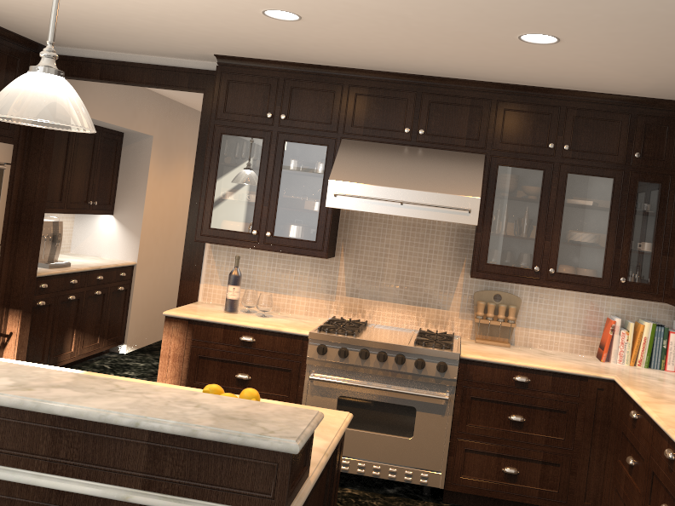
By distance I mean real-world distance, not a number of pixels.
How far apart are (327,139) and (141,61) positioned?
157cm

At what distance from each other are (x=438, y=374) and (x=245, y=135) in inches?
78.1

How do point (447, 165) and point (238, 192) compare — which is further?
point (238, 192)

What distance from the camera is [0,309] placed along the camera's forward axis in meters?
5.51

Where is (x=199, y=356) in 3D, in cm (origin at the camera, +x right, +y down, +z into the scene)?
(-85, 64, 477)

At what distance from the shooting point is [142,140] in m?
7.50

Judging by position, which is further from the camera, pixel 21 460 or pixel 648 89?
pixel 648 89

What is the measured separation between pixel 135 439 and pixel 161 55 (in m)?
3.89

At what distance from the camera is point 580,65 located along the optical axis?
391cm

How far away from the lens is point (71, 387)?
6.98 feet

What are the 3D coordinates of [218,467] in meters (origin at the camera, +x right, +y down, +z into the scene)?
(-0.29, 0.53, 1.93)

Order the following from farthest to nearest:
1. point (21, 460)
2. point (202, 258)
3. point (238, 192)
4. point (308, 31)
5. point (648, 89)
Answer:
point (202, 258)
point (238, 192)
point (648, 89)
point (308, 31)
point (21, 460)

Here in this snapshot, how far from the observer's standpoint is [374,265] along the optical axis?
5165mm

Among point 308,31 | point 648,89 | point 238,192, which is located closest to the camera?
point 308,31

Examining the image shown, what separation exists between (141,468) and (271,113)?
131 inches

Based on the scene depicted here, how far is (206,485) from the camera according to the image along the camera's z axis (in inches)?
75.7

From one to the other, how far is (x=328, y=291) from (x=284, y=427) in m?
3.26

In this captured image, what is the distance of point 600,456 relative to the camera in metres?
4.37

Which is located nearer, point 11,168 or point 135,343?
point 11,168

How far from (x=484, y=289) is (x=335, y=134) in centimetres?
144

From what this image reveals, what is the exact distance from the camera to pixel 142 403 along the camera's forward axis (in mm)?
2050

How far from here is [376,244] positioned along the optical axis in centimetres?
516

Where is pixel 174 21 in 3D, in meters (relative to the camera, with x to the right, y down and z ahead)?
(-0.91, -1.29, 4.15)
